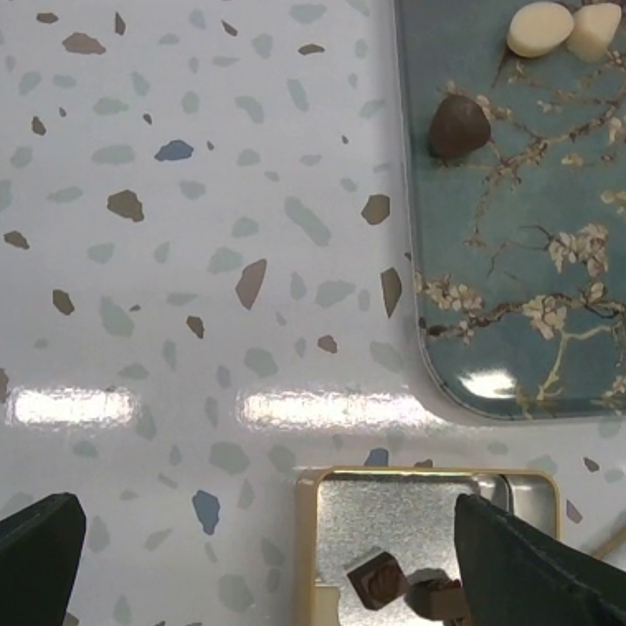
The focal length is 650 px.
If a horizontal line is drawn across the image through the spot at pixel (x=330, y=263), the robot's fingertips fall below it.
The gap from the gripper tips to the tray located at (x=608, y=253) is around 0.295m.
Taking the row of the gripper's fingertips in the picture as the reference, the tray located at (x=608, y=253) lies above it.
